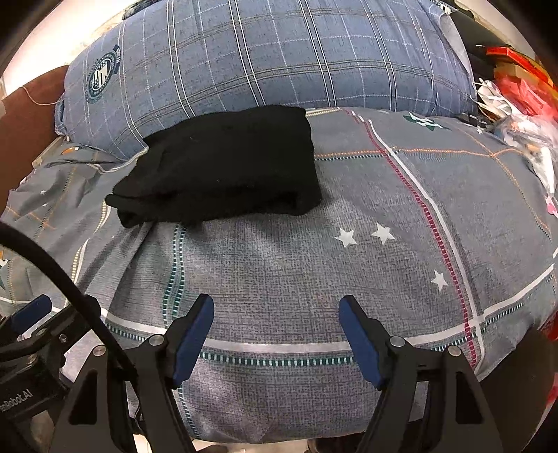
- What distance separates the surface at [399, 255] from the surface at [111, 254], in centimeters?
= 28.7
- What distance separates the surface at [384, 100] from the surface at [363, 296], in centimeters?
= 48.6
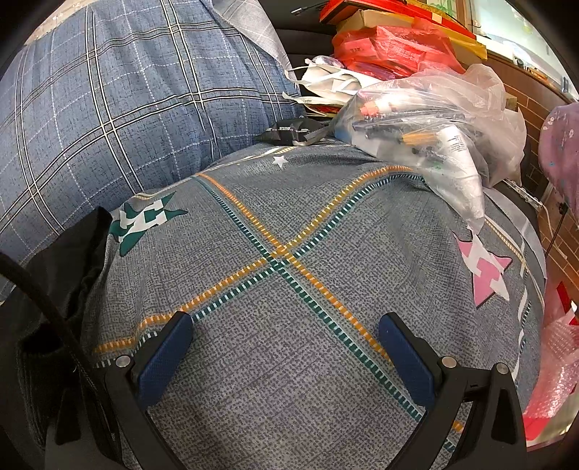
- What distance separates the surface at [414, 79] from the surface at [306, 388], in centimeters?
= 36.1
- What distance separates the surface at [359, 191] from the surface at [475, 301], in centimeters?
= 13.2
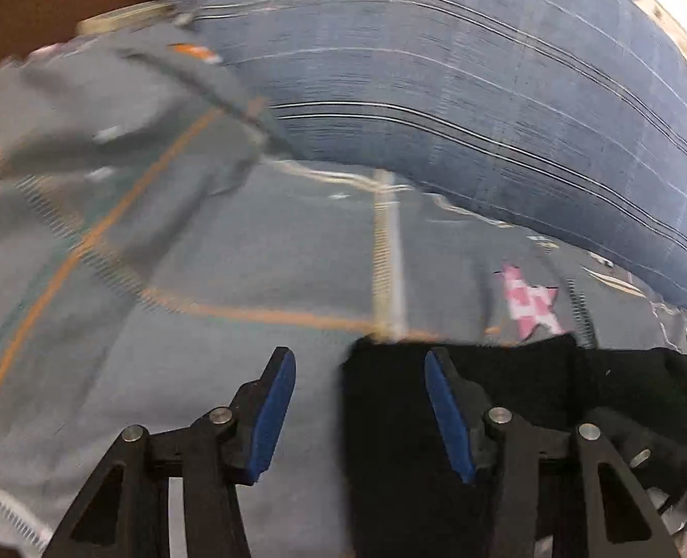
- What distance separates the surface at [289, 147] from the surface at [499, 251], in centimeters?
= 28.1
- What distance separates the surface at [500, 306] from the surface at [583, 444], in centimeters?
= 21.0
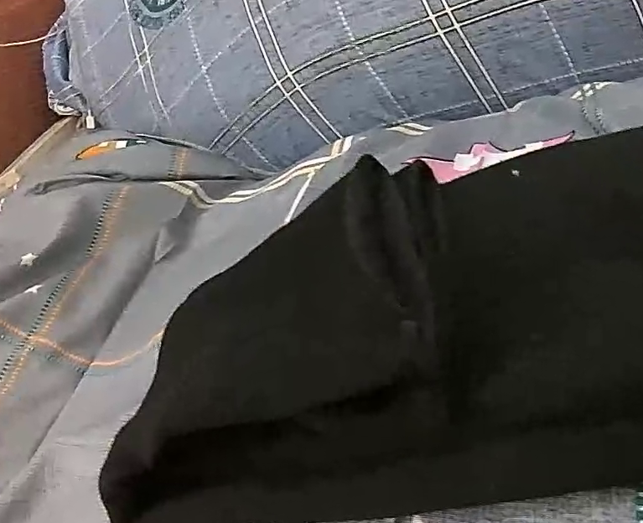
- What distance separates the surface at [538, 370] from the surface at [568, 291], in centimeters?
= 2.8
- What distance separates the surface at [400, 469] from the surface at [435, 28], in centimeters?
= 38.8
